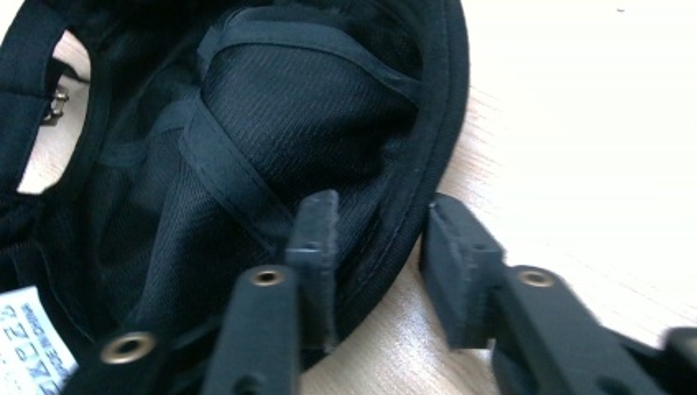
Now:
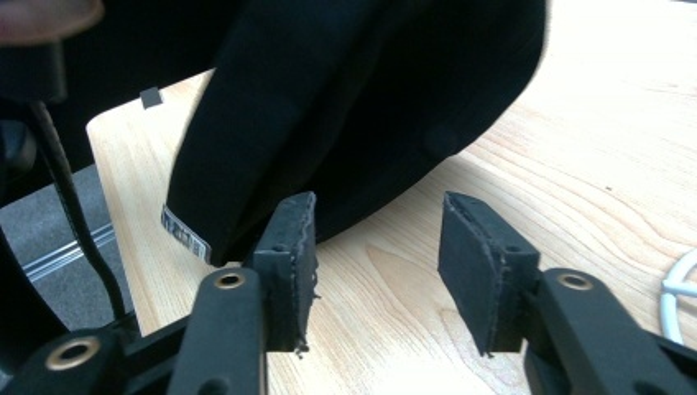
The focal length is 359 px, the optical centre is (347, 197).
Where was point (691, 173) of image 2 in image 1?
out of view
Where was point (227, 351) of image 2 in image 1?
on the gripper
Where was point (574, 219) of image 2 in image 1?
[575, 69]
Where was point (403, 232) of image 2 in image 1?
hidden
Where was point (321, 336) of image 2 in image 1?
hidden
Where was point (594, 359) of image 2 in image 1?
on the gripper
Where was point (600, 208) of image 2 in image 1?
[611, 44]
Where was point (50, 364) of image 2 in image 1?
on the gripper
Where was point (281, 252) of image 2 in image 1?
on the gripper
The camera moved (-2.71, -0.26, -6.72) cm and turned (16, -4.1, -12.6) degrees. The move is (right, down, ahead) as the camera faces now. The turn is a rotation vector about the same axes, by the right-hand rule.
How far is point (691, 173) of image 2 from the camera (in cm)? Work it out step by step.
In image 1: out of view, so can't triangulate
Depth by eye ≈ 21.6 cm
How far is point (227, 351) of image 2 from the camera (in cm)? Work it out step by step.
In image 1: it moves with the camera, so can't triangulate
Depth by eye ≈ 5.3 cm
